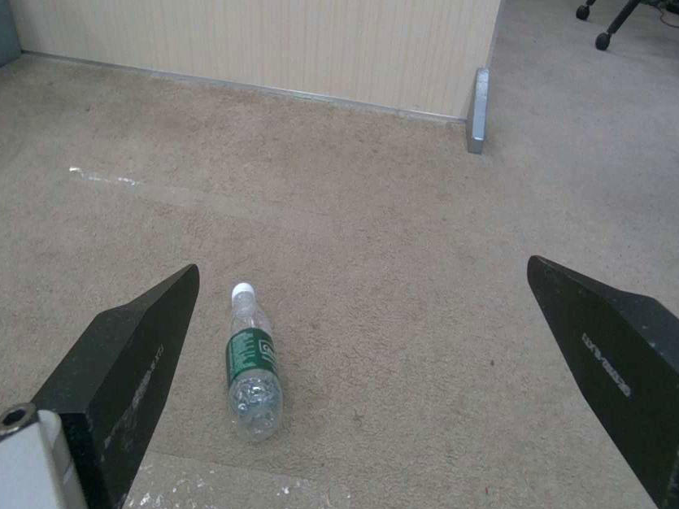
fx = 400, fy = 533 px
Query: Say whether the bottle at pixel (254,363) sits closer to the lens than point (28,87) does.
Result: yes
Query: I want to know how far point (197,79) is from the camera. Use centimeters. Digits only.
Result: 107
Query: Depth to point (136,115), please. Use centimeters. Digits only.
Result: 91
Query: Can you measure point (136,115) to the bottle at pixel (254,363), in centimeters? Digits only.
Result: 69
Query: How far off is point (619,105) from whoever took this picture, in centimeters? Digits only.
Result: 129
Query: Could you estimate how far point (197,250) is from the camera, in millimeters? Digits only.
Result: 648
